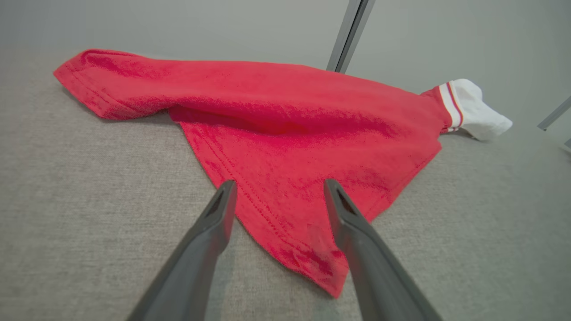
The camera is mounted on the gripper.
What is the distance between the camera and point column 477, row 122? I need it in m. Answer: Roughly 0.260 m.
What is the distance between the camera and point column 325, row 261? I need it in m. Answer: Roughly 0.117 m.
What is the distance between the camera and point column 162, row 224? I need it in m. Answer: Roughly 0.120 m.
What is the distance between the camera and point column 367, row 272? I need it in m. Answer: Roughly 0.065 m.
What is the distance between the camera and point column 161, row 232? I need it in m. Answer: Roughly 0.117 m.
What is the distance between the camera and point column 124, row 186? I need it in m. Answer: Roughly 0.131 m.
